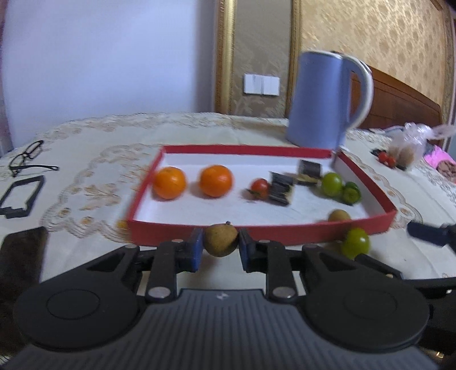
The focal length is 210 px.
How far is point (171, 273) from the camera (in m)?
0.07
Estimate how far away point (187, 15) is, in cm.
76.0
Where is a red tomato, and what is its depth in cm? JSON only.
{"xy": [258, 189], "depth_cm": 26.4}
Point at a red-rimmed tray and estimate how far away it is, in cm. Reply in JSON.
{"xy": [151, 216], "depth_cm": 23.8}
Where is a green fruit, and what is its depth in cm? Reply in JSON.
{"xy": [356, 243], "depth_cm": 17.2}
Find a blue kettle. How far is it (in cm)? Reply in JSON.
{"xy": [320, 120], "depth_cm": 41.8}
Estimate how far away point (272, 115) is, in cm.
99.5
